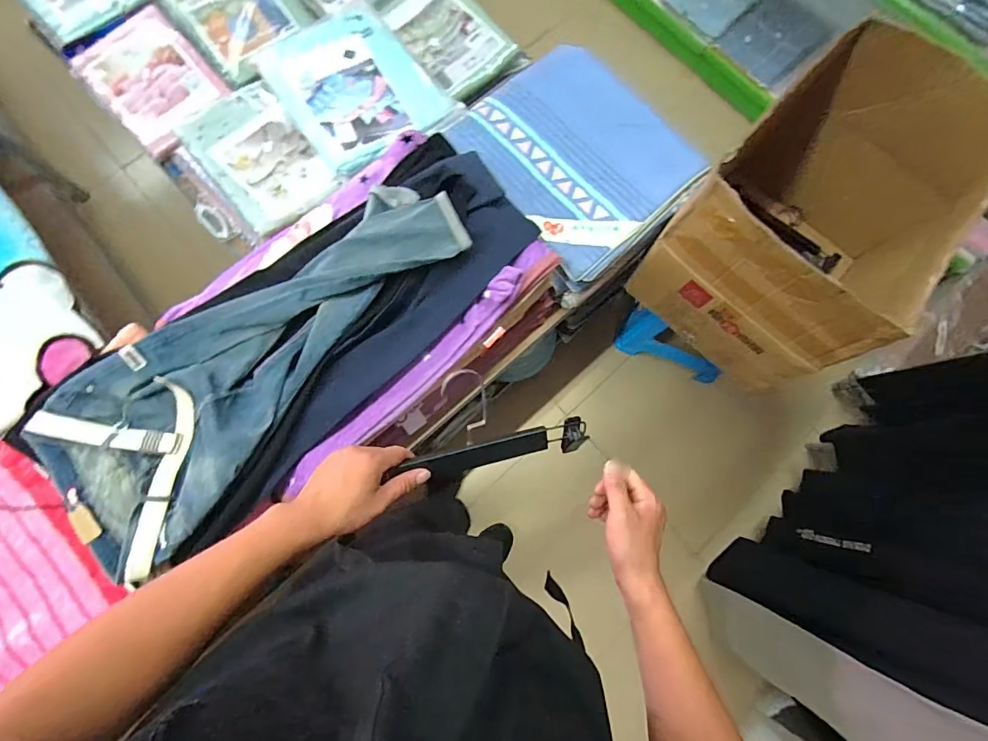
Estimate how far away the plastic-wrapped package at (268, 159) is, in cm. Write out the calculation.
Edges: (216, 102), (301, 215)
Physical size ≈ 32.3 cm
Apparent size = √((301 - 216)² + (215 - 102)²) = 141 px
Focal length ≈ 450 px
Depth = focal length · physical size / apparent size = 450 · 32.3 / 141 = 103.1 cm
